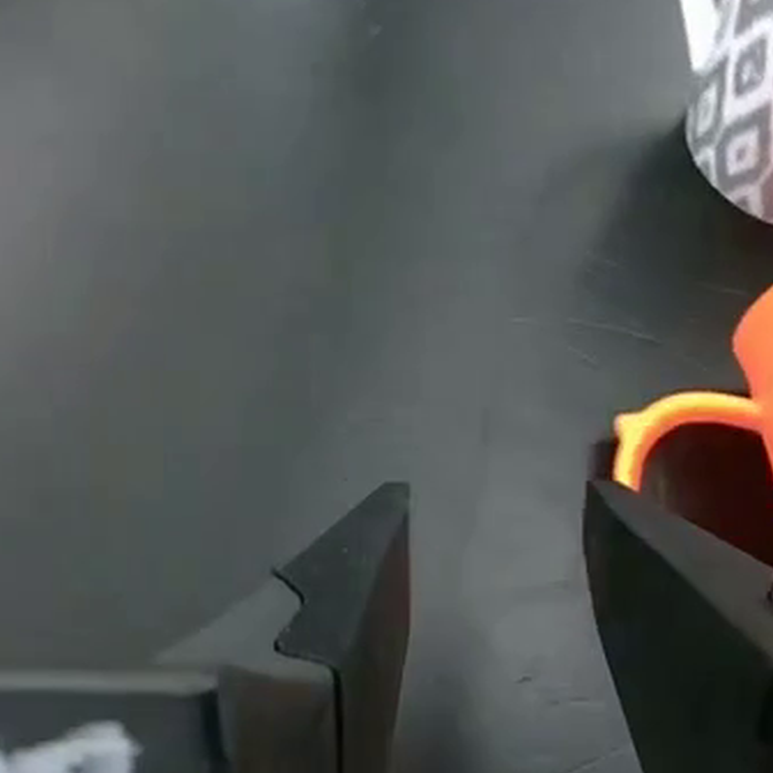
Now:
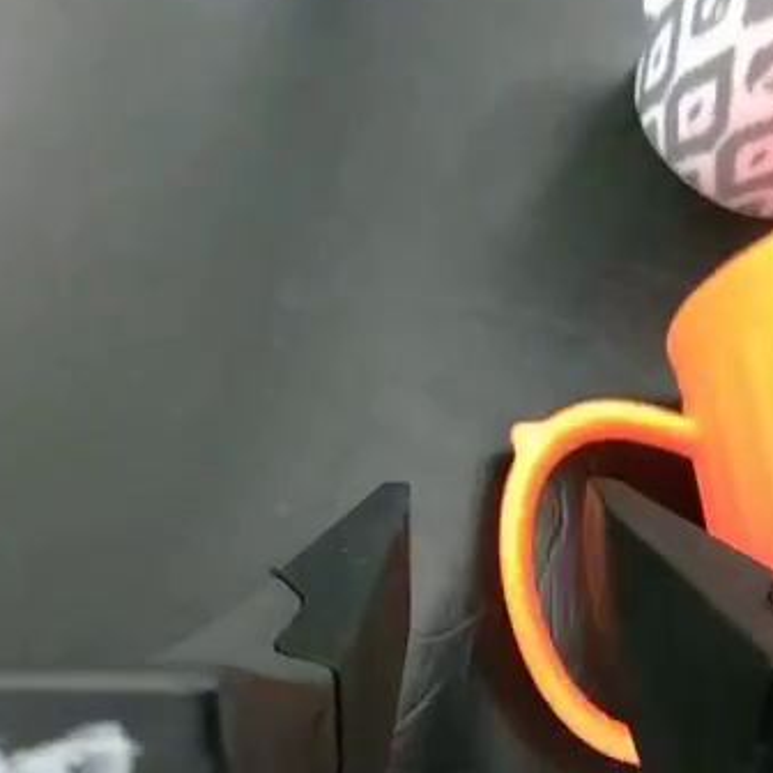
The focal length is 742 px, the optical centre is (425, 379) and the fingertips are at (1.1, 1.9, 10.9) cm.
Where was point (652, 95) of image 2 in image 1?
[703, 140]
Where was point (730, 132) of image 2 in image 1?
[772, 167]
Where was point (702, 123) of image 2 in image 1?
[748, 161]
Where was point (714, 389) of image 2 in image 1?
out of view
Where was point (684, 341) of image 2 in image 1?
[749, 341]
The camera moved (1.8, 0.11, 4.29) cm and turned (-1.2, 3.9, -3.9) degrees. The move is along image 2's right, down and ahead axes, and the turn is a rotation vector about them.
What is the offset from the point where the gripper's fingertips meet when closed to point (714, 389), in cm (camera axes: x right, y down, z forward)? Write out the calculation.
Match in image 1: out of view, so can't triangulate
Depth ≈ 11.9 cm
Right of the camera = (x - centre x) · depth / focal length = (714 - 425) · 11.9 / 742 = 4.6 cm
Down from the camera = (y - centre y) · depth / focal length = (389 - 379) · 11.9 / 742 = 0.2 cm
Offset = (right, down, depth) - fingertips = (4.6, 0.2, 11.9) - (1.1, 1.9, 10.9) = (3.5, -1.7, 1.0) cm
Is that point where the fingertips would close? no
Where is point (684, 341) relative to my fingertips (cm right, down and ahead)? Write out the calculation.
Match in image 1: (749, 341)
Lens distortion: small
With the camera's turn undone = (749, 341) rotated by (1.2, -3.9, 3.9) degrees = (693, 347)
Shift in x = 693 - 684 = 9 px, too small to triangulate
Depth ≈ 12.7 cm
Right of the camera = (x - centre x) · depth / focal length = (684 - 425) · 12.7 / 742 = 4.4 cm
Down from the camera = (y - centre y) · depth / focal length = (341 - 379) · 12.7 / 742 = -0.7 cm
Offset = (right, down, depth) - fingertips = (4.4, -0.7, 12.7) - (1.1, 1.9, 10.9) = (3.3, -2.6, 1.8) cm
Is that point where the fingertips would close? no
